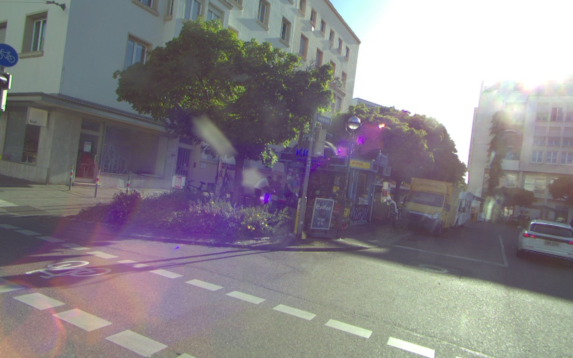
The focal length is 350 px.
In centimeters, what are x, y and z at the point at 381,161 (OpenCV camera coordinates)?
(424, -73, 1557)

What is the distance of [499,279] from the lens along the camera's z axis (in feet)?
27.0

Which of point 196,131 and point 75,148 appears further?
point 75,148

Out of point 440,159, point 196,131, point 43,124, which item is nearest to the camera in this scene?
point 196,131

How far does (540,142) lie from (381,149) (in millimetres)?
34550

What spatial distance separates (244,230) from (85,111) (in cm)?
927

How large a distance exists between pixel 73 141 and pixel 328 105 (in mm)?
10899

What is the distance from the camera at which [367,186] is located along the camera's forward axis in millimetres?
16928

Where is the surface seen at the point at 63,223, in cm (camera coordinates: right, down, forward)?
(-508, 97, 807)

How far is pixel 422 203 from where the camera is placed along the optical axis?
17.7m

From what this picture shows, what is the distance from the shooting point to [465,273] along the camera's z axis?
8.39m

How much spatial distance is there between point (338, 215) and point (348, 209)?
456 mm

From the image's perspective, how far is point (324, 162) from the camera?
14.8 meters

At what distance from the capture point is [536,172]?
42.7 m

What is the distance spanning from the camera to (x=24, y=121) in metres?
16.5

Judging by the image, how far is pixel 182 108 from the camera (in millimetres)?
9924

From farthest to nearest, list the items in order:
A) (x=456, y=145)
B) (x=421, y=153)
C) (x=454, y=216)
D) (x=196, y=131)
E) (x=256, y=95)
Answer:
(x=456, y=145), (x=454, y=216), (x=421, y=153), (x=196, y=131), (x=256, y=95)

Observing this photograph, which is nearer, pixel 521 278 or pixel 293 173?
pixel 521 278

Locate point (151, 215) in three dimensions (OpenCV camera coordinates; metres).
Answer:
(-3.30, 0.87, 8.64)

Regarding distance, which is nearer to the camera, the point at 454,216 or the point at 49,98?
the point at 49,98

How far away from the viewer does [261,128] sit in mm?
9181

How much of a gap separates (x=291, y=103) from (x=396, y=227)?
28.9 feet

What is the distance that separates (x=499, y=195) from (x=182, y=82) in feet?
129
